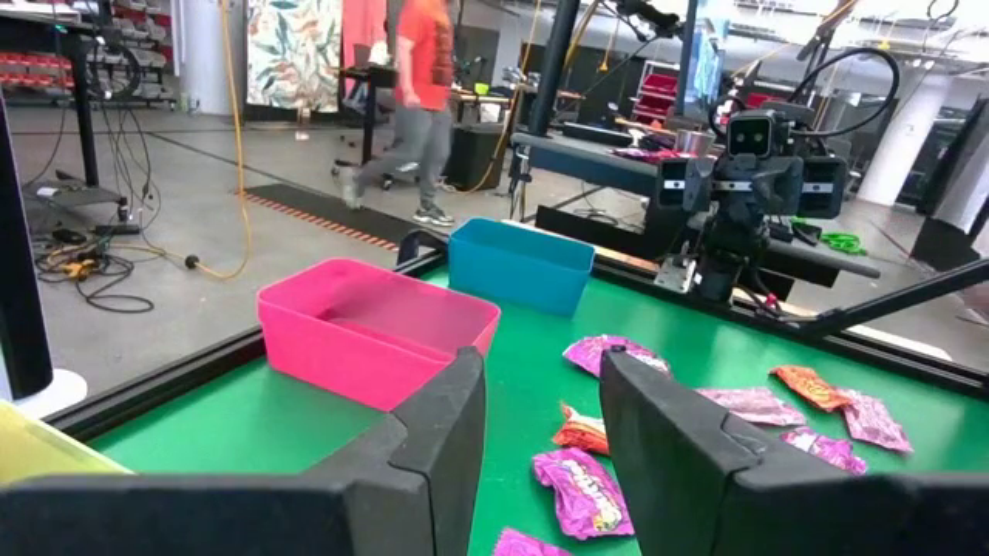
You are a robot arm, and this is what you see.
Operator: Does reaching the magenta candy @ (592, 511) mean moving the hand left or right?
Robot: right
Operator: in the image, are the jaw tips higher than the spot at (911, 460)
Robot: yes
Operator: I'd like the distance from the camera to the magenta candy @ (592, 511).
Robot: 0.334 m
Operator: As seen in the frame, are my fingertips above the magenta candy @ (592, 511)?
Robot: yes
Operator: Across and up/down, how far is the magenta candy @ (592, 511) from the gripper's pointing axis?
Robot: right 0.052 m and down 0.203 m
